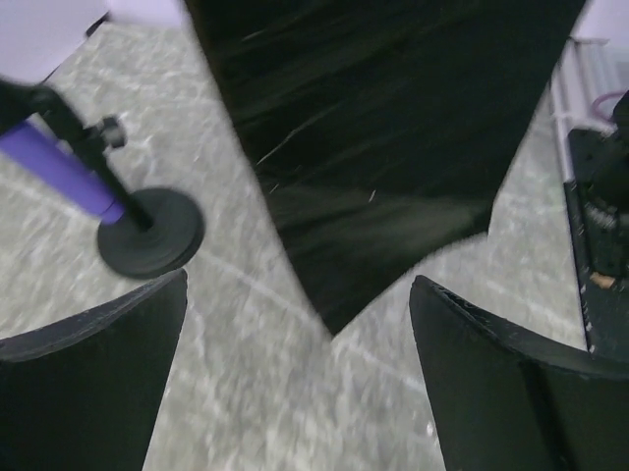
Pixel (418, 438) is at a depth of 0.31 metres.
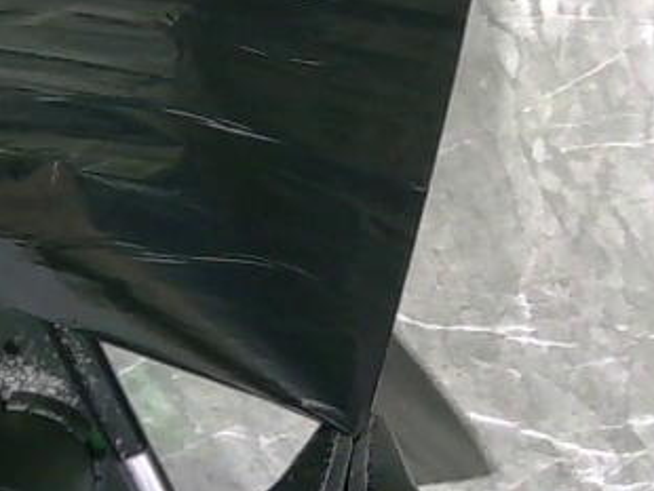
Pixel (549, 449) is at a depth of 0.39 metres.
